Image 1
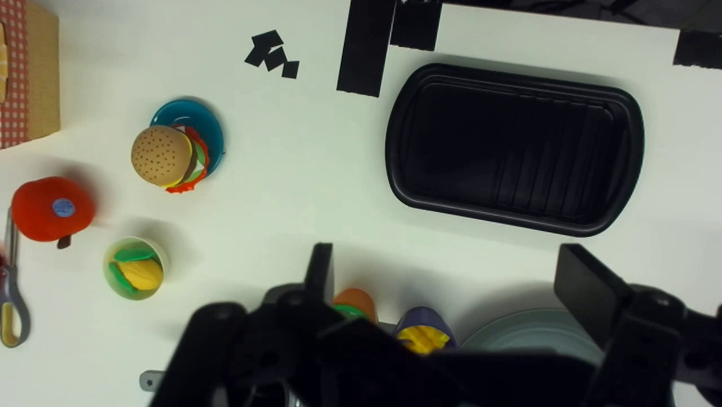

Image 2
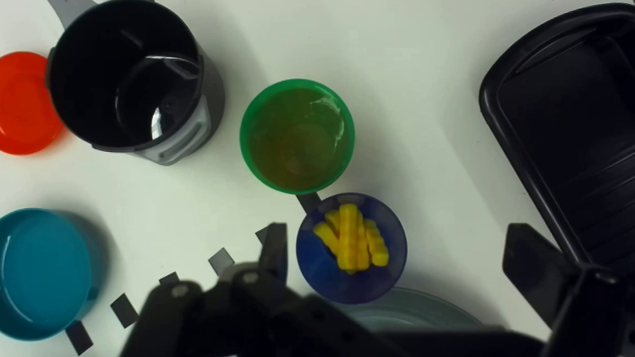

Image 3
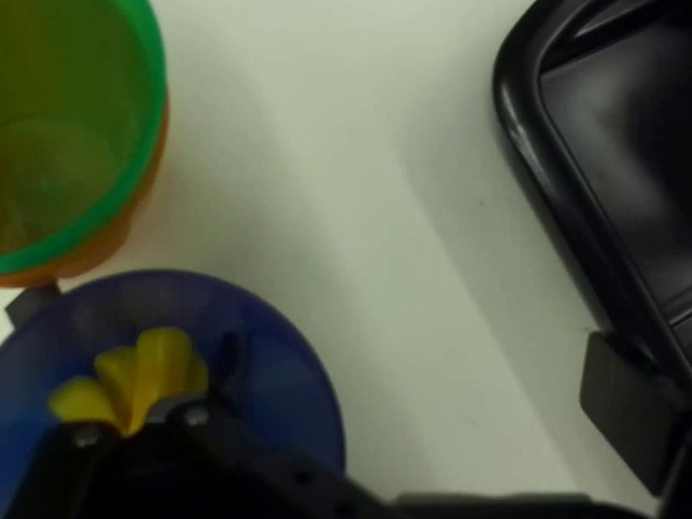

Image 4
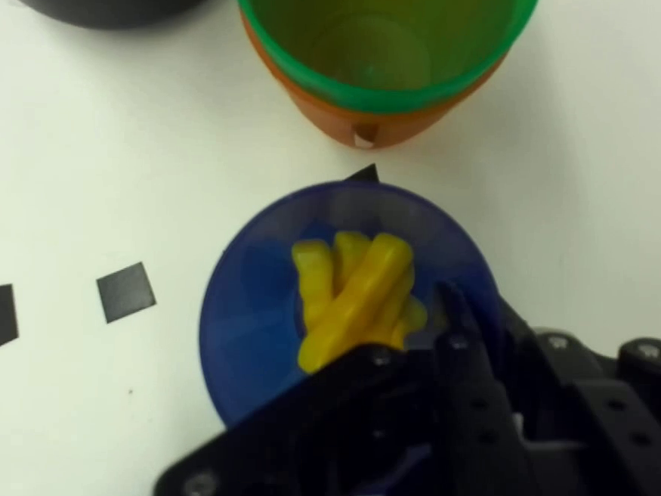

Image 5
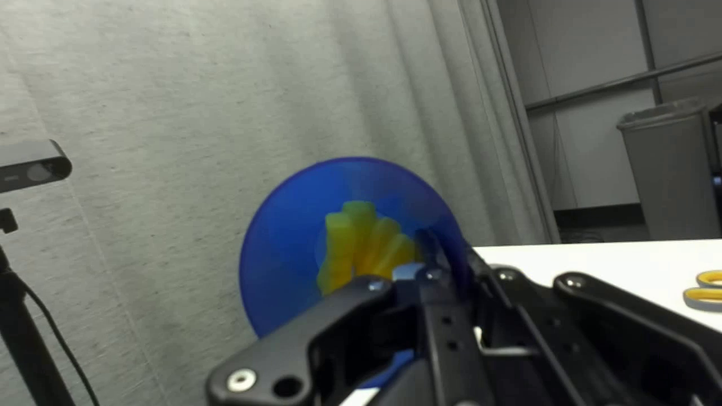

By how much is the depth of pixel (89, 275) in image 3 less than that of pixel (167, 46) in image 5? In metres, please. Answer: 0.859
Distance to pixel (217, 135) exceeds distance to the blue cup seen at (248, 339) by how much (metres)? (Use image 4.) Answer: 0.069
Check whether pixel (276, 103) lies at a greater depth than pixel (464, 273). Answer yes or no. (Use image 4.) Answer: yes
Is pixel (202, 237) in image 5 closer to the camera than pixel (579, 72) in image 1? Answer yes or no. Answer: no
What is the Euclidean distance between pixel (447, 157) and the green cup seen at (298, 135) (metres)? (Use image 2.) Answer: 0.131
